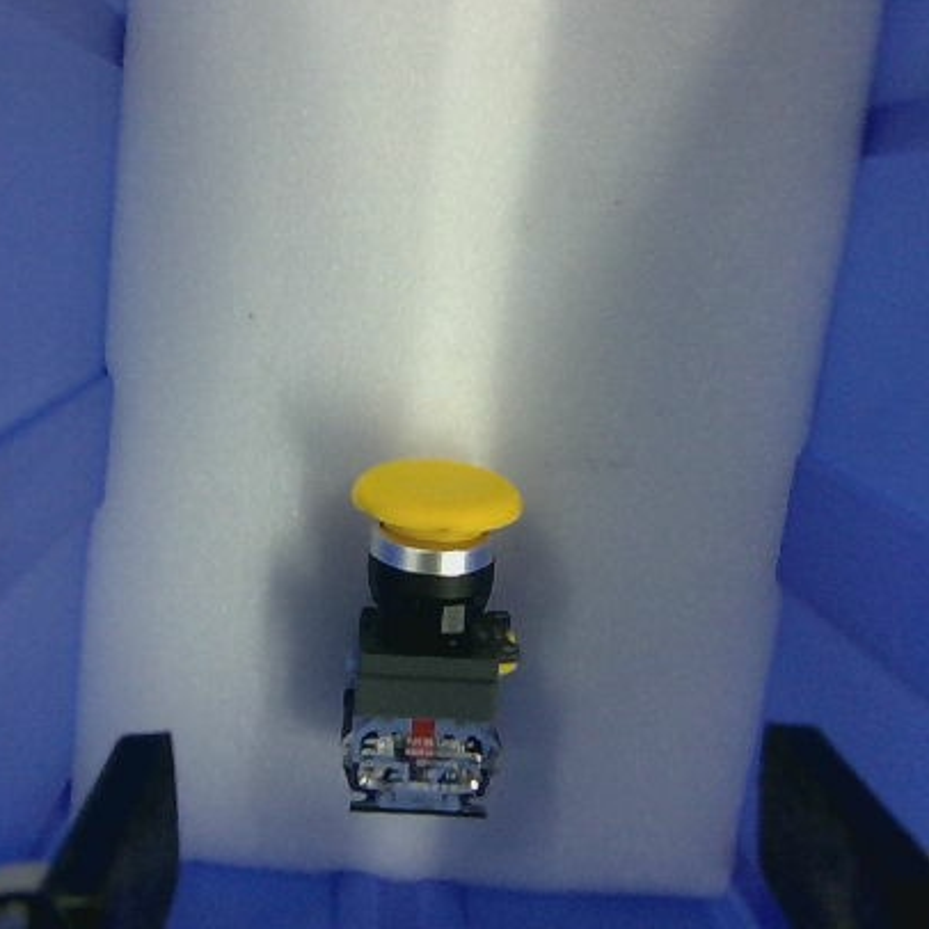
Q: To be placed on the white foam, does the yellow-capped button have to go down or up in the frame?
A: up
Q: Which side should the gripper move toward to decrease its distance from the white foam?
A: right
